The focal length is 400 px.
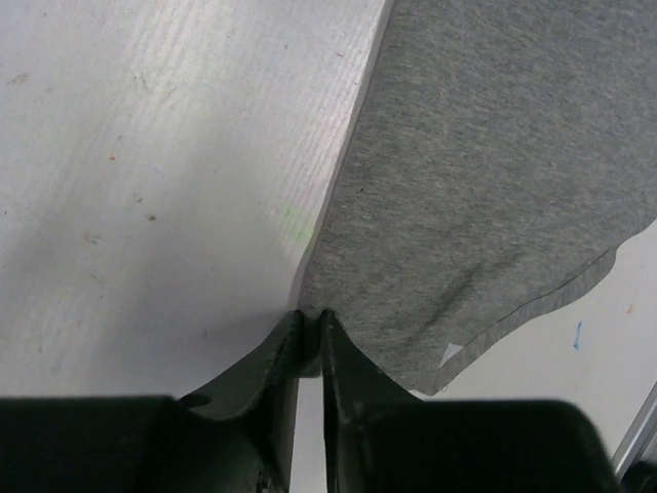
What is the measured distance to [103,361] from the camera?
13.4cm

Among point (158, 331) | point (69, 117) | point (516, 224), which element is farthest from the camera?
point (516, 224)

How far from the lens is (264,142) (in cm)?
13.2

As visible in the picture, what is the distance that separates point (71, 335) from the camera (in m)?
0.128

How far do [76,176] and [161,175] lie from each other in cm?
2.4

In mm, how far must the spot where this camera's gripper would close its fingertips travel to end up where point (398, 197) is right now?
55

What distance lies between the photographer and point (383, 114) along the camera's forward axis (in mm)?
141

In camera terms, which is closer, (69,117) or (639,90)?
(69,117)

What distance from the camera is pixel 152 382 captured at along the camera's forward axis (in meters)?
0.141

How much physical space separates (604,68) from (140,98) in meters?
0.177

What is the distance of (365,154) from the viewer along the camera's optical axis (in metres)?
0.144

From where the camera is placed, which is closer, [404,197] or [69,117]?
[69,117]

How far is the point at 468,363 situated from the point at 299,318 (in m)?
0.090

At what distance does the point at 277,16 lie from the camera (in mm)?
123

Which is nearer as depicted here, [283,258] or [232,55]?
[232,55]

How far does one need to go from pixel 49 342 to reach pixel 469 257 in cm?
15.6

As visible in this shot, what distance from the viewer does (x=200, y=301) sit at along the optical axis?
5.46 inches

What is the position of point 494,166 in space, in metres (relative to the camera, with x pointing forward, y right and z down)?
(0.160, 0.064, -0.033)

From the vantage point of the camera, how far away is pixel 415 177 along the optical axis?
0.496ft

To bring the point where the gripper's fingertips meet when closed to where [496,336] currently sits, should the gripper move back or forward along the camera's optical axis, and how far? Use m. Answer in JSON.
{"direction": "forward", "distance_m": 0.038}

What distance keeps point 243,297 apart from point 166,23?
89 millimetres

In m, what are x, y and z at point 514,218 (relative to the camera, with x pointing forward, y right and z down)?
(0.169, 0.076, -0.013)

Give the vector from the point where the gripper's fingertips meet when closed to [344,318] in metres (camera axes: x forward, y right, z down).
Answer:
(0.009, 0.012, 0.003)

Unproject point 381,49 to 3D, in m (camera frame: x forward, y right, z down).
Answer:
(0.135, 0.016, -0.068)

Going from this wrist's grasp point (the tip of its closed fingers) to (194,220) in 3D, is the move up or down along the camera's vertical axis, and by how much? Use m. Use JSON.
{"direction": "up", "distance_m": 0.034}

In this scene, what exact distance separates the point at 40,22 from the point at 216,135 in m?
0.052

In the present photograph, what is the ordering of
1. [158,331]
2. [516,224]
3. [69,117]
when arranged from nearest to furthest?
1. [69,117]
2. [158,331]
3. [516,224]
